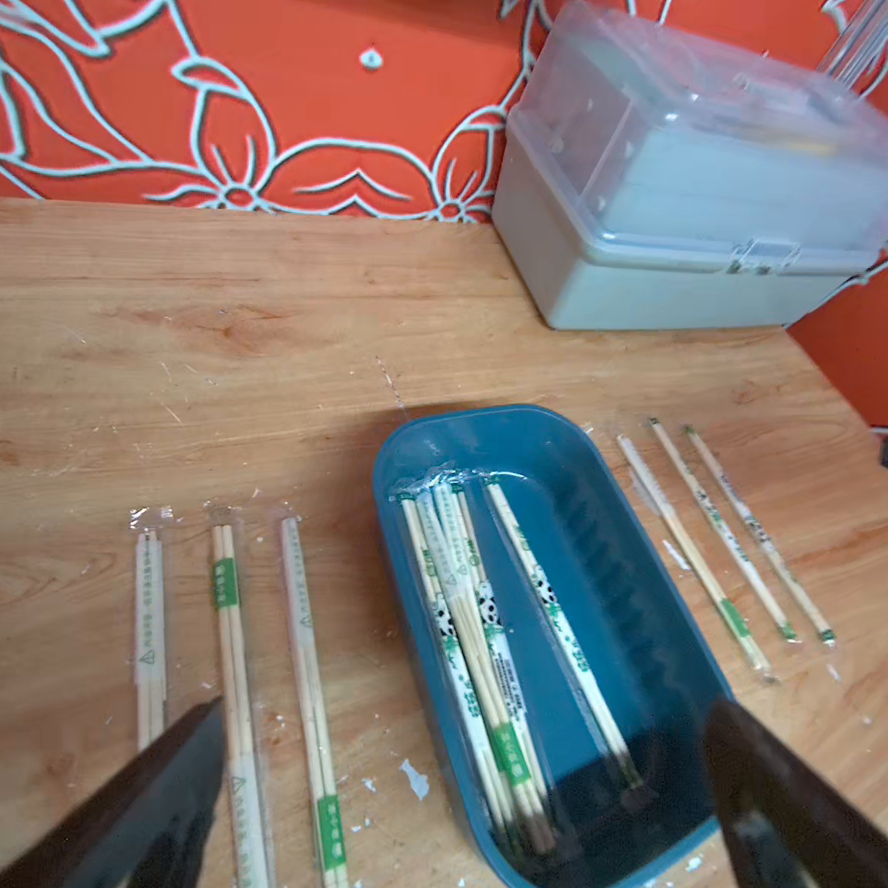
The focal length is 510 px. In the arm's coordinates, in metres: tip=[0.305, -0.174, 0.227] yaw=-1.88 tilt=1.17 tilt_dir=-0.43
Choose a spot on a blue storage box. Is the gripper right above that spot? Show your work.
Blue storage box: at (624, 838)
Going straight down, the gripper lands at: (338, 823)
Error right in the image ~ 0.155 m
Error up in the image ~ -0.004 m
Image right, in the arm's axes = (cos(yaw), sin(yaw)) = (cos(-1.88), sin(-1.88)) = (-0.304, -0.953)
Image up, in the arm's axes = (-sin(yaw), cos(yaw)) = (0.953, -0.304)
Move = error right * image right + error up * image up = 0.155 * (-0.304, -0.953) + (-0.004) * (0.953, -0.304) = (-0.051, -0.146) m
New position = tip + move = (0.305, -0.174) + (-0.051, -0.146) = (0.254, -0.320) m
Distance to move = sqrt((-0.051)**2 + (-0.146)**2) = 0.155 m
Lined up (within 0.02 m)? 0.155 >= 0.02, so no
